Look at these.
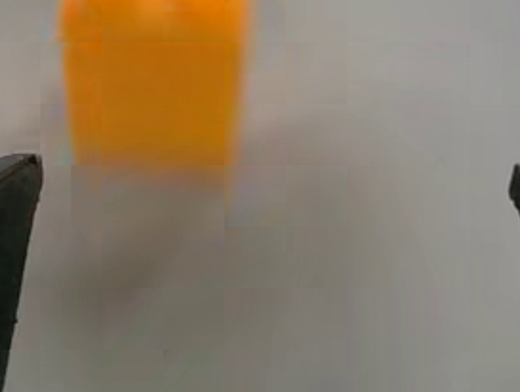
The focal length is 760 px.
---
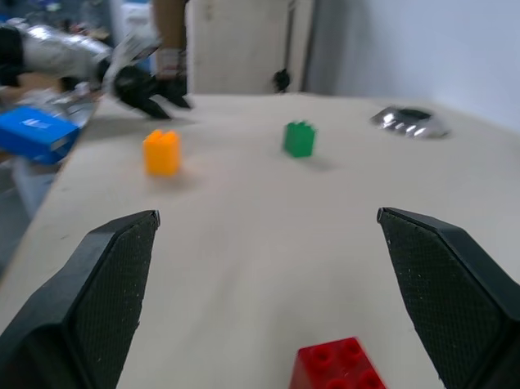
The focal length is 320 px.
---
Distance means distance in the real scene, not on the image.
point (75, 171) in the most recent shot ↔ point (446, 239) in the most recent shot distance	40.5 cm.
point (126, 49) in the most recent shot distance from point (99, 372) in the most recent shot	52.2 cm.
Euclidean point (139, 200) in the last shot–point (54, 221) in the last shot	7.8 cm.
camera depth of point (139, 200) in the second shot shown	33.3 cm.
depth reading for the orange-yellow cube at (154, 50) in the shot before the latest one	13.5 cm.
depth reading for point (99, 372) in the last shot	6.4 cm.
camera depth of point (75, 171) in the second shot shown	38.0 cm.
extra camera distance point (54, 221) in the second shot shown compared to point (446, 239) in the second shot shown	22.1 cm.
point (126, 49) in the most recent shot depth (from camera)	48.6 cm.
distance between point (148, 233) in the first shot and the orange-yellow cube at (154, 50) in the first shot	3.6 cm.
